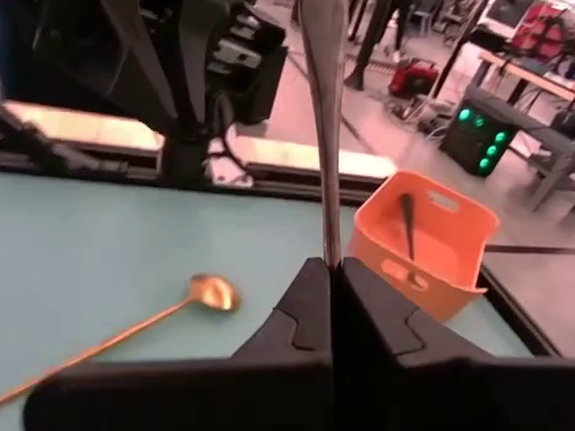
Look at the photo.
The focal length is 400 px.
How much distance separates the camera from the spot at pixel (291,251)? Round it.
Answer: 18 inches
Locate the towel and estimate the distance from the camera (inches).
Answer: not visible
